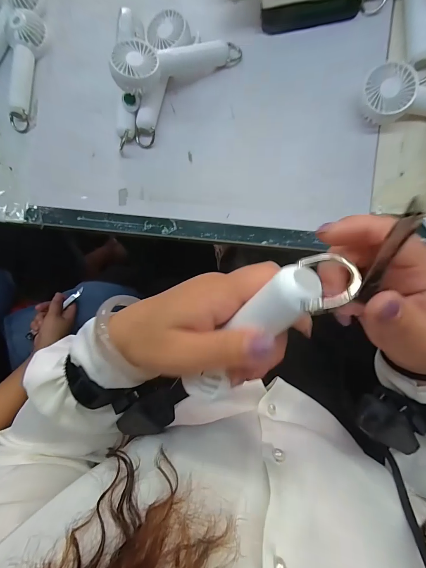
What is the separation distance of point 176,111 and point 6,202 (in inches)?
10.65

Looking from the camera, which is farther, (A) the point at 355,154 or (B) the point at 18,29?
(B) the point at 18,29

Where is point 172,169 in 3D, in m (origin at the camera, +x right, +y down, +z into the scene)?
(-0.054, -0.150, 0.378)

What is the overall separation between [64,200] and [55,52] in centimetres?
22.0

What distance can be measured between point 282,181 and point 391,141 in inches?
5.05

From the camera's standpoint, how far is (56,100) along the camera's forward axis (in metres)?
0.41

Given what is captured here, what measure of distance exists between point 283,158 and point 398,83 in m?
0.13

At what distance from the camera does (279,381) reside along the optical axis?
1.006 feet

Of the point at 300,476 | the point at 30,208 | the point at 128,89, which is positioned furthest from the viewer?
the point at 30,208

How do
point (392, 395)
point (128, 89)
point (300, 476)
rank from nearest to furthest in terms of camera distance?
point (300, 476)
point (392, 395)
point (128, 89)

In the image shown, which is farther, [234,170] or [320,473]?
[234,170]

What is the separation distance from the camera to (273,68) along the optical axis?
37.3cm

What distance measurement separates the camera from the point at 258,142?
14.50 inches

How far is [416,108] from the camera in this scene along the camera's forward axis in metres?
0.33

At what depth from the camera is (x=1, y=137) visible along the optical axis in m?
0.42

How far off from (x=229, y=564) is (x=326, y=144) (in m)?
0.41

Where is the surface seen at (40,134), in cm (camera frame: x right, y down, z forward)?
(-24.9, -21.4, 41.4)

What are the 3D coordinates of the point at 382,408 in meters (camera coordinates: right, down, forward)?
(0.136, 0.100, 0.226)

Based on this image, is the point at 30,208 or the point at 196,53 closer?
the point at 196,53

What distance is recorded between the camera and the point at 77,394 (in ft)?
0.76

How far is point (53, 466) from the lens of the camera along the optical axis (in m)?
0.25

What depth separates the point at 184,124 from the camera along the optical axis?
379 millimetres

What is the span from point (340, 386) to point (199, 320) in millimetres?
260
